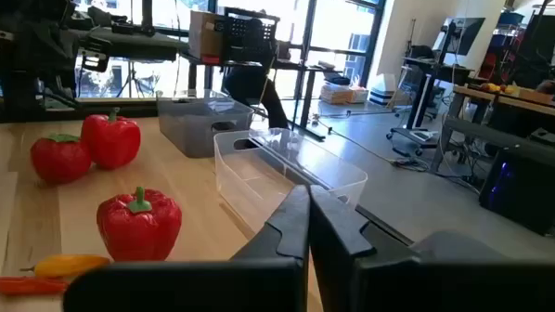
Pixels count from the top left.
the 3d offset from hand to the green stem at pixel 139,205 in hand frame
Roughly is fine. left by 14 cm, down by 9 cm, forward by 14 cm
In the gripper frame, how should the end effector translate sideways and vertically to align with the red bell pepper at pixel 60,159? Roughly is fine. left by 30 cm, down by 9 cm
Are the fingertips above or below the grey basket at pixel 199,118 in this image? below
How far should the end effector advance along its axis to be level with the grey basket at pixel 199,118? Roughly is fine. 40 cm
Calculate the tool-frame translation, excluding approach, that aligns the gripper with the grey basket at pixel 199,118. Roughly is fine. left by 15 cm, down by 8 cm
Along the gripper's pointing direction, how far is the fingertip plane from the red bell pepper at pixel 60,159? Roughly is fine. 25 cm
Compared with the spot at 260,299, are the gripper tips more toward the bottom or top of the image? top
